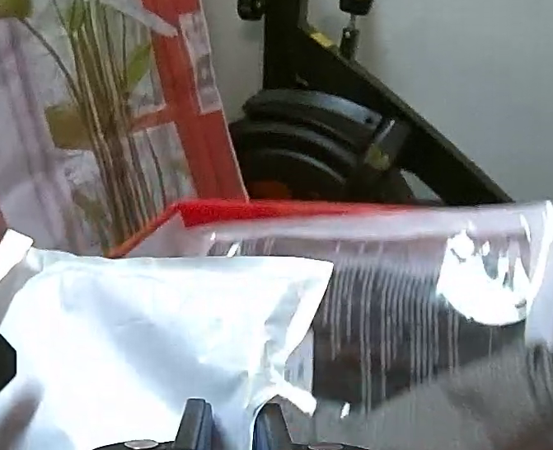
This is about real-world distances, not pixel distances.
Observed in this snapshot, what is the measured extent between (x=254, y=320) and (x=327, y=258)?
21.5 cm

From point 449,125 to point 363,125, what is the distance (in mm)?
291

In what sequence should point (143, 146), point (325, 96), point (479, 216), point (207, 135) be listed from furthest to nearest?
point (325, 96) > point (207, 135) > point (143, 146) > point (479, 216)

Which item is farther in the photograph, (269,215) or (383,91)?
(383,91)

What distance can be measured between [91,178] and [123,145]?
0.06 metres

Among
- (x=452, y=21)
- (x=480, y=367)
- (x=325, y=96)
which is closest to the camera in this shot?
(x=480, y=367)

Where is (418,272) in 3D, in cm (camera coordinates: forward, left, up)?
(34.7, -8.1, -2.6)

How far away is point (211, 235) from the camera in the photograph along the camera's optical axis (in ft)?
1.42

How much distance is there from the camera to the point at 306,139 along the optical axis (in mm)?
945

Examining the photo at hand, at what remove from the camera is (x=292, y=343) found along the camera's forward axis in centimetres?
16.7

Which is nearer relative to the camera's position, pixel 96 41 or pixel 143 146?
pixel 96 41

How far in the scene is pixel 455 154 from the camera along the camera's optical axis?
0.86m

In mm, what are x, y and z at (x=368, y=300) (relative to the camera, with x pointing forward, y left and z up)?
(350, -53, -43)

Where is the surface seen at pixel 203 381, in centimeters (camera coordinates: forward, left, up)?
(16.0, 1.9, -4.2)

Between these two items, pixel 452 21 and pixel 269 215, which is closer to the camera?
pixel 269 215

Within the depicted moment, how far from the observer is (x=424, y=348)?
32.8cm

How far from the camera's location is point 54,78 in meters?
0.64

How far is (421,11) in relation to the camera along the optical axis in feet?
3.44

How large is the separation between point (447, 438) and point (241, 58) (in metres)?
0.94

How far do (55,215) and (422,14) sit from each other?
0.74 metres

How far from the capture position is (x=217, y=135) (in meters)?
0.88

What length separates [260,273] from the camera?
7.05 inches

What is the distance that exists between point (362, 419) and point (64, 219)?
460 millimetres
